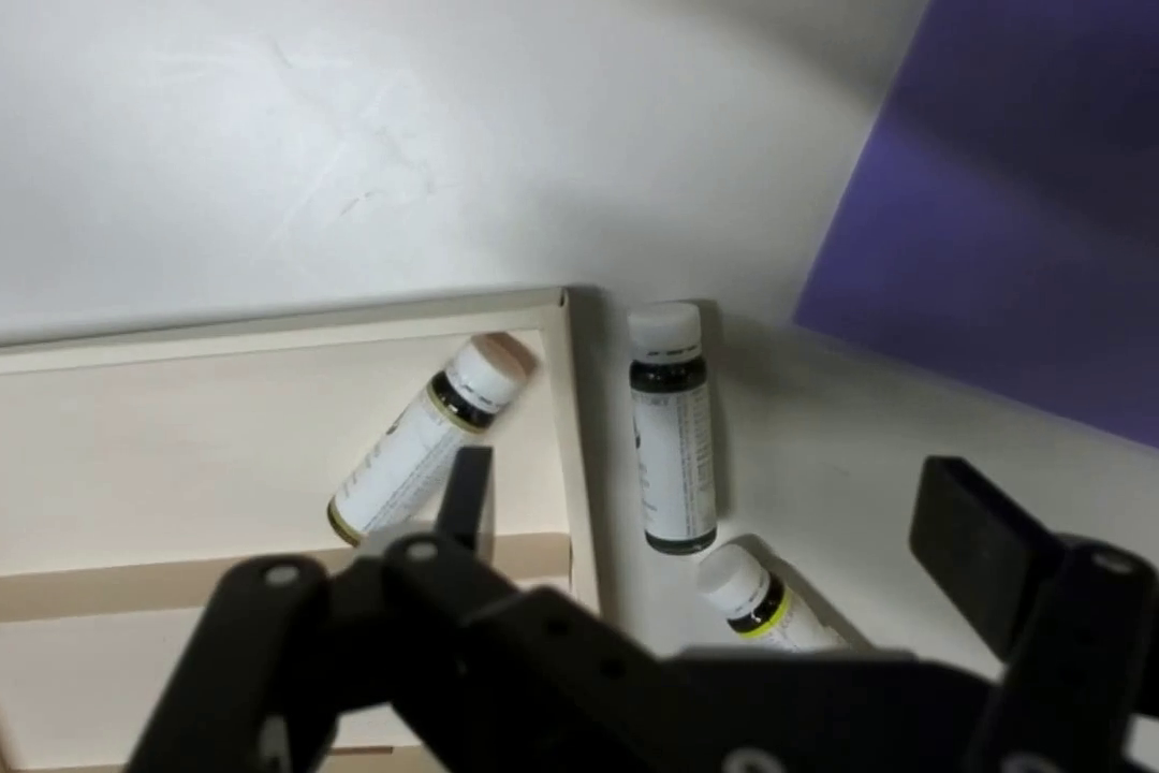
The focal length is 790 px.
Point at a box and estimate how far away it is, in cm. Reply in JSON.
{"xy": [575, 450], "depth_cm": 24.1}
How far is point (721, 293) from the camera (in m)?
0.247
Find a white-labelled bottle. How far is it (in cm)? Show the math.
Location: (408, 461)
Edges: (344, 540), (516, 339)
Size in pixels = √((516 − 344)² + (540 − 339)²) = 265 px
Physical size ≈ 8.5 cm
Distance = focal length × physical size / size in pixels = 790 × 8.5 / 265 = 25.3 cm
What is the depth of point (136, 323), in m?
0.257
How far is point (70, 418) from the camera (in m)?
0.267
